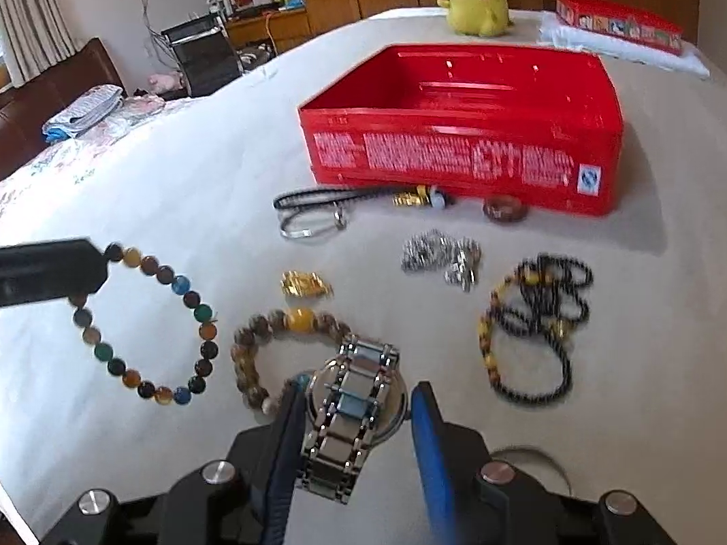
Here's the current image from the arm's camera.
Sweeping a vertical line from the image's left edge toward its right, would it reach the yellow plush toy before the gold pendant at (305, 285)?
No
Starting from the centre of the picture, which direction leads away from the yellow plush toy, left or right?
Left
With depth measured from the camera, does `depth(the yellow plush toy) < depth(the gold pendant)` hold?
No
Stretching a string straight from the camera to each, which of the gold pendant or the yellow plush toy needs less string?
The gold pendant
